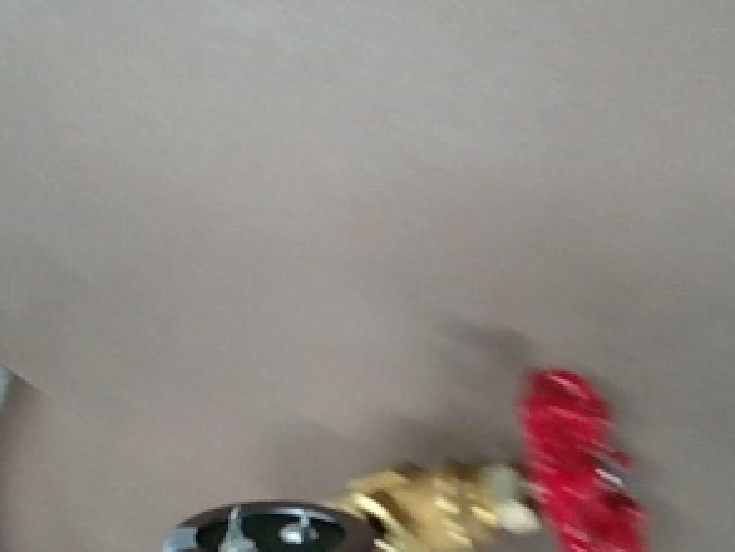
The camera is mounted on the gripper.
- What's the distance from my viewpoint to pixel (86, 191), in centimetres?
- 26.4cm
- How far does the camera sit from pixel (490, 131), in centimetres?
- 24.7cm
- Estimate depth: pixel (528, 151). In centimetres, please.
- 24.6cm
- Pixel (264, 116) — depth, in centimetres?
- 25.5cm
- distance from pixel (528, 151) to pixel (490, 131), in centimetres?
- 1.1cm
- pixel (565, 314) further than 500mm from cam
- no
